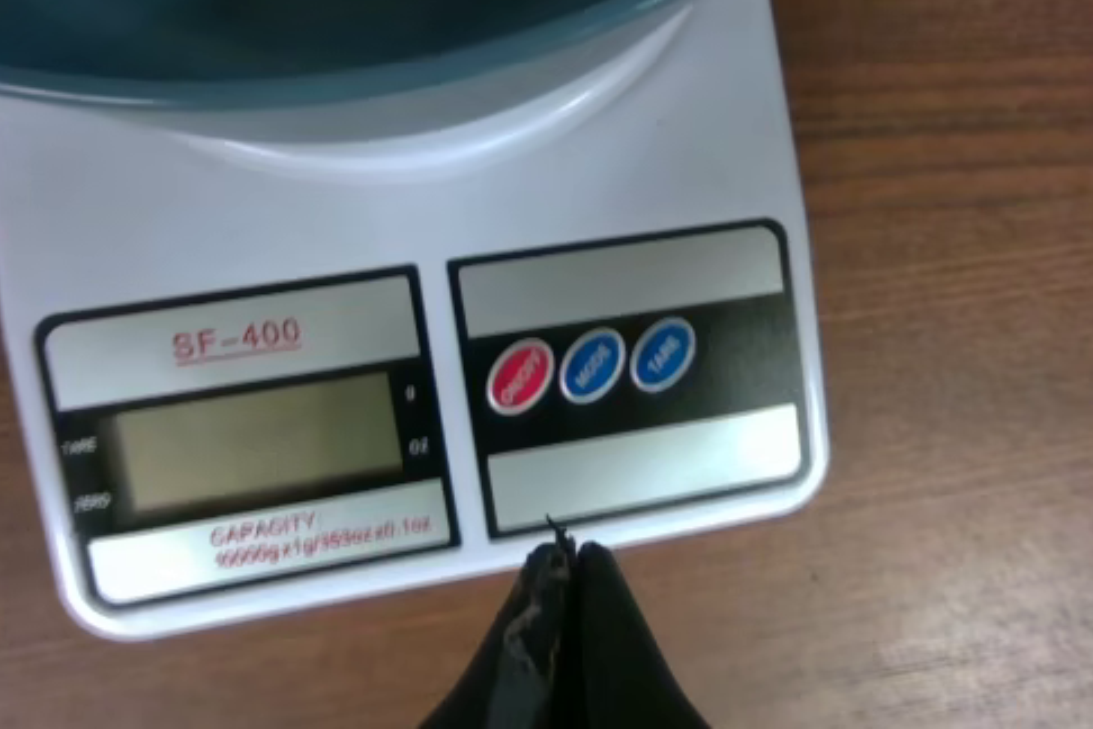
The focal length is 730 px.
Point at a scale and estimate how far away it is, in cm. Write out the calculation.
Pixel: (396, 349)
Endpoints: (13, 375), (806, 233)
Span in the image = sqrt((806 - 13)**2 + (375 - 233)**2) = 806 px
Physical span ~ 15.3 cm
Depth = focal length * physical span / span in the image = 730 * 15.3 / 806 = 13.9 cm
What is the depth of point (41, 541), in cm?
14.8
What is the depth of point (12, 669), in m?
0.146
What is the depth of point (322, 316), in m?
0.137
